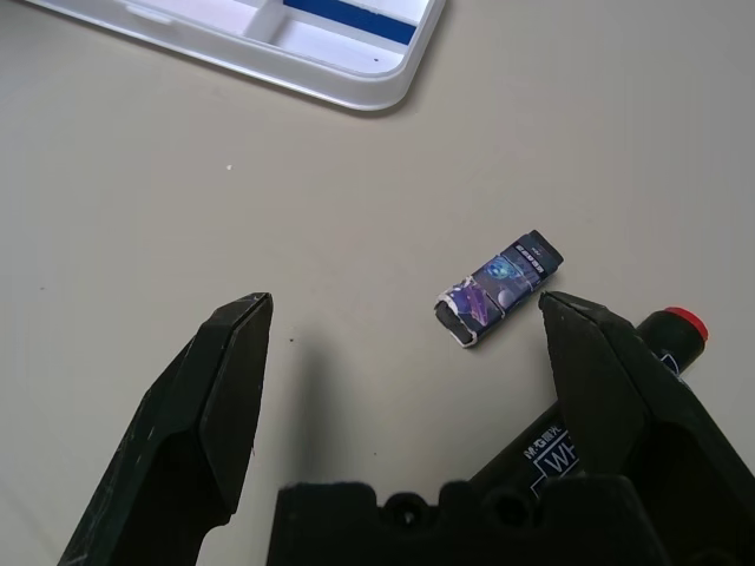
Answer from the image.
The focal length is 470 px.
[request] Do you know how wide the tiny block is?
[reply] 0.6 in
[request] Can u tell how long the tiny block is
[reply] 1.8 in
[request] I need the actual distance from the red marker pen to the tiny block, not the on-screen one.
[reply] 2.2 in
